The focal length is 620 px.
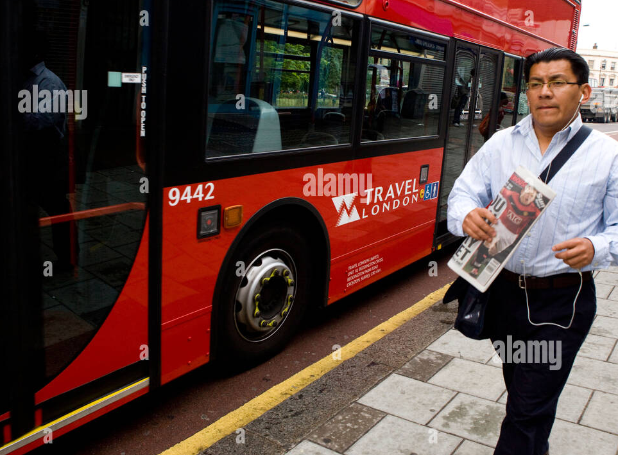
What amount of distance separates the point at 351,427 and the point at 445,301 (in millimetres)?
1013

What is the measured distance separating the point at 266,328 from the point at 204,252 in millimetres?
894

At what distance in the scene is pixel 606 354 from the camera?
14.4ft

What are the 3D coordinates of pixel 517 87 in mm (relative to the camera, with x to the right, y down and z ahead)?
(2816, -1894, 8164)

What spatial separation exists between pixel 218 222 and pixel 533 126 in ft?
5.96

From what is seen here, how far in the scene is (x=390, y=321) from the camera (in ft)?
16.7

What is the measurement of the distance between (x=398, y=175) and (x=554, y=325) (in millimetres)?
3168

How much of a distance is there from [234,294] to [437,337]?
1.71 meters

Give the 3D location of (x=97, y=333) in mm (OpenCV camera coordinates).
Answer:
(-1009, 508, 3010)

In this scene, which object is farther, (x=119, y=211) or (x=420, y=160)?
(x=420, y=160)

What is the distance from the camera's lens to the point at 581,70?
2.34 m

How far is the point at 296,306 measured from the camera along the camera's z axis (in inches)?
177

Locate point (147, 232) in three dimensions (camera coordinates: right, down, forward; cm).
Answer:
(-81, 2, 314)

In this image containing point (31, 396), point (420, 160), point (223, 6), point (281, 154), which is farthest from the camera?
point (420, 160)

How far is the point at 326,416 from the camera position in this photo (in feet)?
11.5

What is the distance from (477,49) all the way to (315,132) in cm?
322

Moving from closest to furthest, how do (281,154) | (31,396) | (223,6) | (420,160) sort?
(31,396) → (223,6) → (281,154) → (420,160)

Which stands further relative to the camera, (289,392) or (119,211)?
(289,392)

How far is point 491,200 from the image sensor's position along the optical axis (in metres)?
2.53

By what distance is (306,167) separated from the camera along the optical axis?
13.9ft

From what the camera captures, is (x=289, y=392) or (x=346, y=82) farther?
(x=346, y=82)

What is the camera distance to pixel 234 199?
3621 millimetres

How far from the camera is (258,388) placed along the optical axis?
398 centimetres
